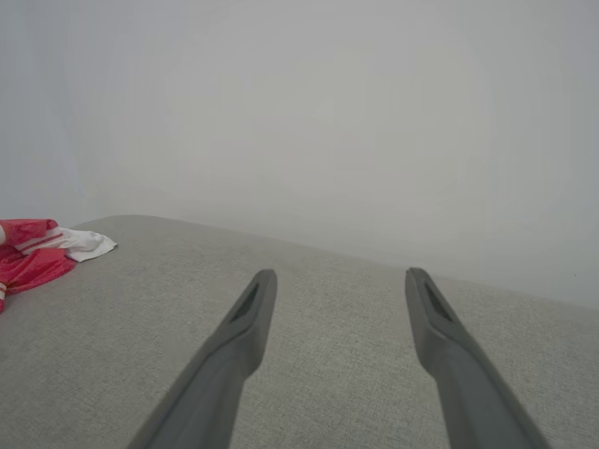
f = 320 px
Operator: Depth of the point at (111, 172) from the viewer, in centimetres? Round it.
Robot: Around 82 centimetres.
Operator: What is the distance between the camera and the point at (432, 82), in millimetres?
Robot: Around 404 millimetres.
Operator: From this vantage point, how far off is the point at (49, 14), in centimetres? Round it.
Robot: Around 68 centimetres.
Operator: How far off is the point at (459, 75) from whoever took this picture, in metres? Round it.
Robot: Around 0.39 metres.
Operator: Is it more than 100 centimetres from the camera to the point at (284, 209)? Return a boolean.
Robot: False
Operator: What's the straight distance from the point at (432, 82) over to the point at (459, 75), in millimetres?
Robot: Around 33 millimetres.
